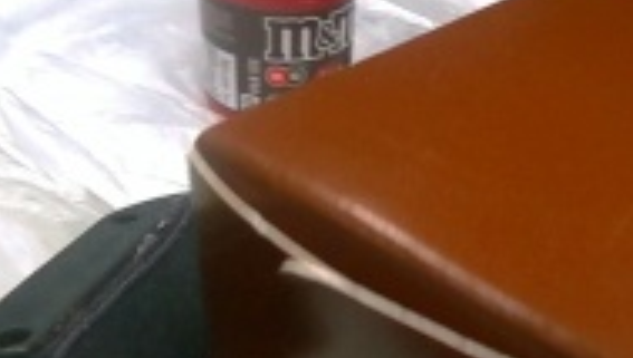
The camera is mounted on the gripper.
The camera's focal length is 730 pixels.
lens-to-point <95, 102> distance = 326 mm
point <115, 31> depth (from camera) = 375 mm
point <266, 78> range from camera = 305 mm
